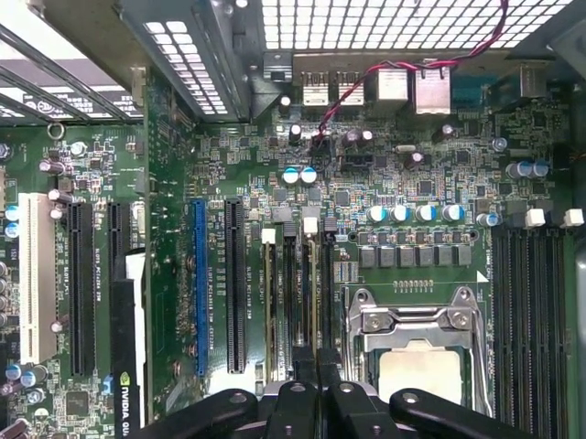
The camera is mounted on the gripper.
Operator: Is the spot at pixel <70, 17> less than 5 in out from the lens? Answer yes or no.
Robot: Yes.
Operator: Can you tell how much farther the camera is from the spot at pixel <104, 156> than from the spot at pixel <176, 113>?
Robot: Approximately 1.6 in.
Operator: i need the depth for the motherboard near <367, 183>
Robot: Approximately 7.7 in.
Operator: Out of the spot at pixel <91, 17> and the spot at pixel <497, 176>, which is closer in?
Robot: The spot at pixel <91, 17>.
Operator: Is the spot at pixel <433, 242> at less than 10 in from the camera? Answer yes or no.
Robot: Yes.
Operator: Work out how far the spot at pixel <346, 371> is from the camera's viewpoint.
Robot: Approximately 7.6 in.
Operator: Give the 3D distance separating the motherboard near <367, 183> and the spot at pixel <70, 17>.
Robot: Approximately 5.7 in.
